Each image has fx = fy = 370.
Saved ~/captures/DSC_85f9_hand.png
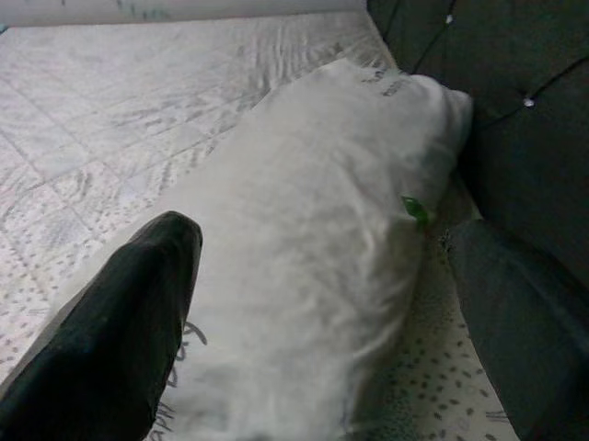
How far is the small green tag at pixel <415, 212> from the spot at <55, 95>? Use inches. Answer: 36.3 inches.
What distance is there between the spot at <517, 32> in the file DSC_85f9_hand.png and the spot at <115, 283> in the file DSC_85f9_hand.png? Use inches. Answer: 21.3 inches.
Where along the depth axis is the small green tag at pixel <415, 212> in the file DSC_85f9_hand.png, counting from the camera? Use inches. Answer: 16.0 inches.
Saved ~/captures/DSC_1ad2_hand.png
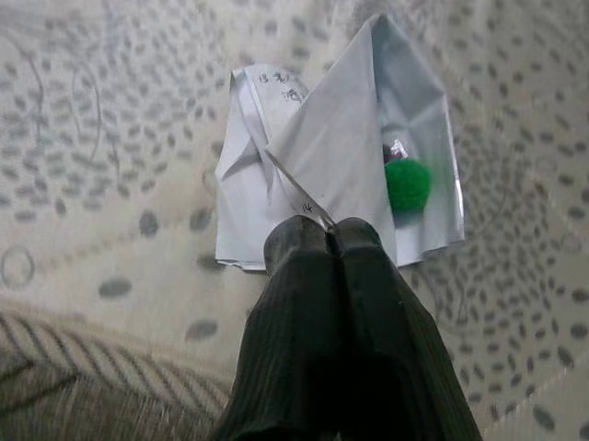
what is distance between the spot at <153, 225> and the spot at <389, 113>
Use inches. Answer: 4.0 inches.
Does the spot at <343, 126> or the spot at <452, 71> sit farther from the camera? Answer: The spot at <452, 71>.
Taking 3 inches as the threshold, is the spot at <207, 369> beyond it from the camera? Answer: Yep.
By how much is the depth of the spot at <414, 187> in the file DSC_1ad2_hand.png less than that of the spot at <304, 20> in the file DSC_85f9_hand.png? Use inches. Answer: 40.5 inches.
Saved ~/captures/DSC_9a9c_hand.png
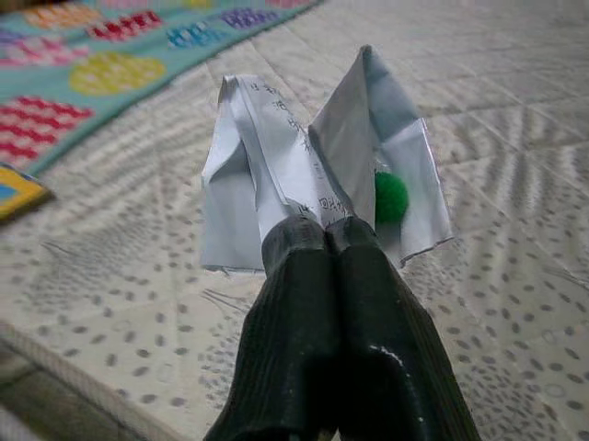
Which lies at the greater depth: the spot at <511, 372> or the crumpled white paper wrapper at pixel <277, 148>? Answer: The spot at <511, 372>.
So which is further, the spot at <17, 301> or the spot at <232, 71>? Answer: The spot at <232, 71>.
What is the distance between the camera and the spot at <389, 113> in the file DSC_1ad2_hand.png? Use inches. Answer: 6.0 inches.
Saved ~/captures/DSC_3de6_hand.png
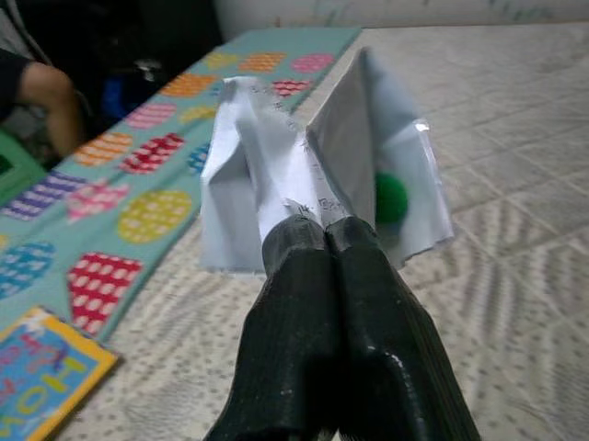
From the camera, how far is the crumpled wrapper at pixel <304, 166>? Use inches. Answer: 4.9 inches.
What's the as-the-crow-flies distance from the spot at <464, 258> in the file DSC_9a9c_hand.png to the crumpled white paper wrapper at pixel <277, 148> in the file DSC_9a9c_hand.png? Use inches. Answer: 9.0 inches.
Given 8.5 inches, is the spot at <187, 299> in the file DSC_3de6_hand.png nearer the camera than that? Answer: Nope.
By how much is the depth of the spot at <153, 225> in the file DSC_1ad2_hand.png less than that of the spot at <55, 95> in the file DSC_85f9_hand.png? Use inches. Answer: 31.7 inches.
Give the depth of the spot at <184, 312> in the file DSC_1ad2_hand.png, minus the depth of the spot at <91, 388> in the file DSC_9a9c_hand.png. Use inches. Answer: -4.9 inches.
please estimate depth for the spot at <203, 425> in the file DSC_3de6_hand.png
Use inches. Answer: 15.3 inches.
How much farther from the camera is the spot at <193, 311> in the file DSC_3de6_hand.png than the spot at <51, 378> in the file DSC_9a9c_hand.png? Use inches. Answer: 10.7 inches.
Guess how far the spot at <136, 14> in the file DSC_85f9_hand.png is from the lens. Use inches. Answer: 49.8 inches.
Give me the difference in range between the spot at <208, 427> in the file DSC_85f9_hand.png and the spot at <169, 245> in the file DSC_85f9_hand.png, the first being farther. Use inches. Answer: 9.2 inches.
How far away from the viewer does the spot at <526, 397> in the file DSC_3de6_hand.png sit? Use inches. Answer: 14.0 inches.
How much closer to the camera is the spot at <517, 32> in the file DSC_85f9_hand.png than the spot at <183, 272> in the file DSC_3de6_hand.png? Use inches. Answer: 4.2 inches.
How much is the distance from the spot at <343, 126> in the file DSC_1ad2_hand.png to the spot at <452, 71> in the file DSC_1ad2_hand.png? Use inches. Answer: 2.7 inches.
